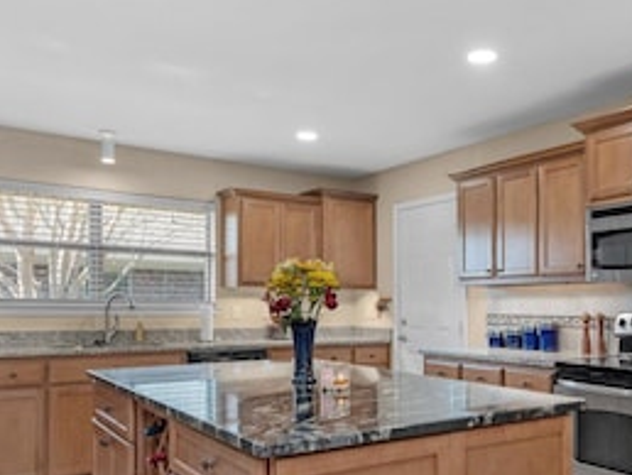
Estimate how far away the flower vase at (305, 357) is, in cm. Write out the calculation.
Edge pixels: (303, 319), (303, 395)
Real size: about 29.1 cm
Size in pixels = 395 - 319 = 76 px
Focal length: about 680 px
Distance = focal length * real size / size in pixels = 680 * 29.1 / 76 = 260.4 cm
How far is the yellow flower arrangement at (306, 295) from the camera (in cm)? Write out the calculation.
Edge pixels: (265, 289), (339, 289)
Real size: about 27.1 cm
Size in pixels = 339 - 265 = 74 px
Distance = focal length * real size / size in pixels = 680 * 27.1 / 74 = 249.0 cm
